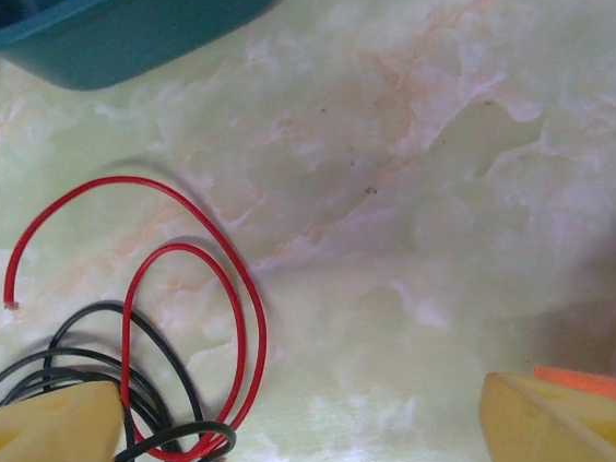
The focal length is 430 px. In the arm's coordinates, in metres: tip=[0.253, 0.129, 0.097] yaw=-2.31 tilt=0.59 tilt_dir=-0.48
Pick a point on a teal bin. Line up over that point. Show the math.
Teal bin: at (130, 21)
Going straight down, the gripper lands at: (335, 346)
Offset right in the picture ~ -0.065 m
Offset up in the picture ~ 0.123 m
Picture right, in the arm's axes = (cos(yaw), sin(yaw)) = (cos(-2.31), sin(-2.31)) = (-0.674, -0.739)
Picture up, in the arm's axes = (-sin(yaw), cos(yaw)) = (0.739, -0.674)
Move = offset right * picture right + offset up * picture up = -0.065 * (-0.674, -0.739) + 0.123 * (0.739, -0.674) = (0.135, -0.035) m
Target = tip + move = (0.253, 0.129) + (0.135, -0.035) = (0.388, 0.094) m
Distance to move = sqrt(0.135**2 + (-0.035)**2) = 0.139 m
Lined up before moving (within 0.02 m)? 0.139 >= 0.02, so no
